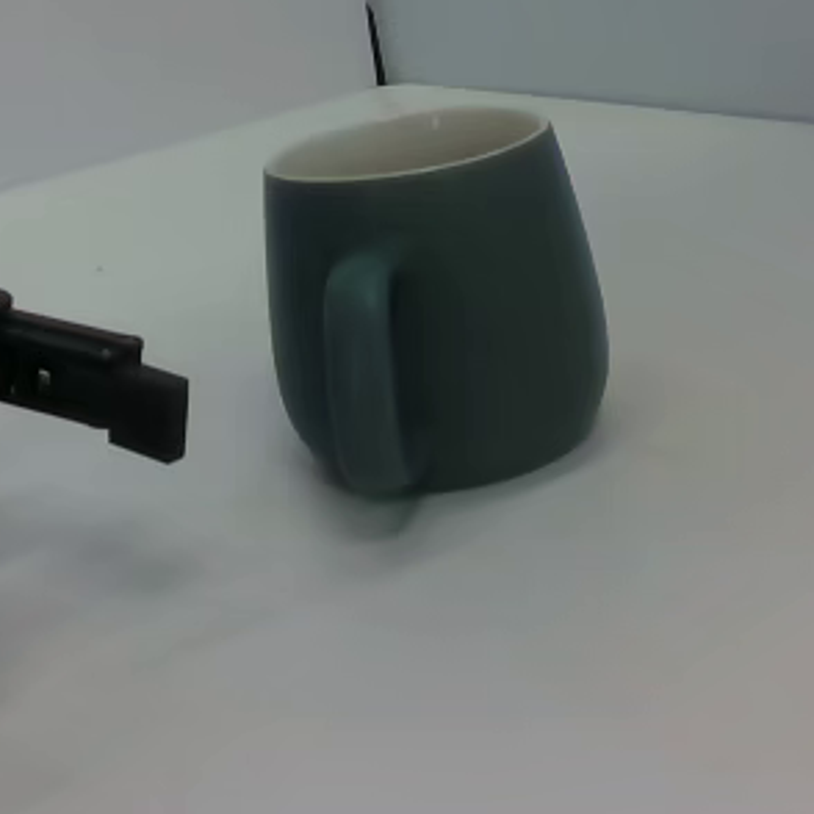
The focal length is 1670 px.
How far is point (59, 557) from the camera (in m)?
0.448
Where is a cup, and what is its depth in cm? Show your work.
Pixel: (436, 311)
Edge pixels: (272, 329), (595, 275)
Size in the image = √((595 − 272)² + (329 − 275)²) = 327 px
Real size ≈ 9.1 cm
Distance from the camera = focal length × real size ÷ size in the image = 1670 × 9.1 ÷ 327 = 46.5 cm
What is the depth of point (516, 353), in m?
0.443
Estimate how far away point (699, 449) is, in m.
0.450
